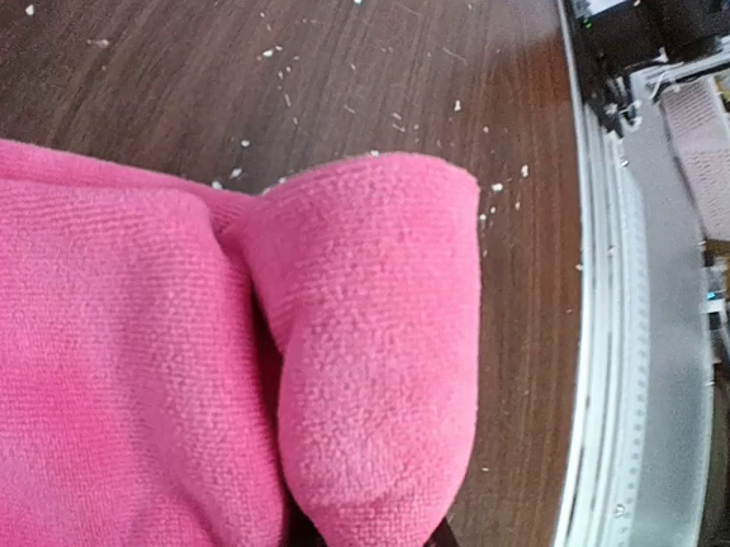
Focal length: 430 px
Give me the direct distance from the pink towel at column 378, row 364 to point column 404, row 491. Approx. 22 mm.
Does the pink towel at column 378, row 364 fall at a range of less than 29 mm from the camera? No.
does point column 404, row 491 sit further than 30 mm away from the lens Yes.
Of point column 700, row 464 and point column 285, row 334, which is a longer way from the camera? Point column 700, row 464.
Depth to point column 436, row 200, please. Approx. 69 mm.
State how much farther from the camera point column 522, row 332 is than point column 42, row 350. Approx. 116 mm.
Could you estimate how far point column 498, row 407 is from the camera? Approx. 160 mm.
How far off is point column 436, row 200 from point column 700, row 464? Approx. 655 mm.
